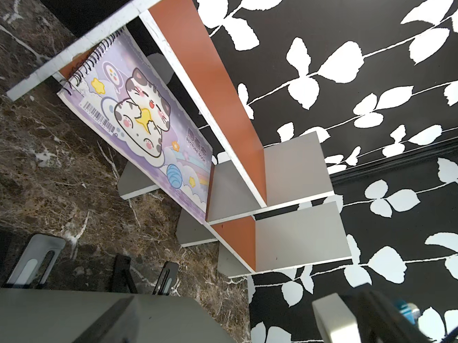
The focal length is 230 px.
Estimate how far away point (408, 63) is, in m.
0.561
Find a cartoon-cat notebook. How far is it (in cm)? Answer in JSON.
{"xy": [117, 94], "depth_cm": 31.7}
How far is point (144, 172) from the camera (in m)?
0.326
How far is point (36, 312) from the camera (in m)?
0.193
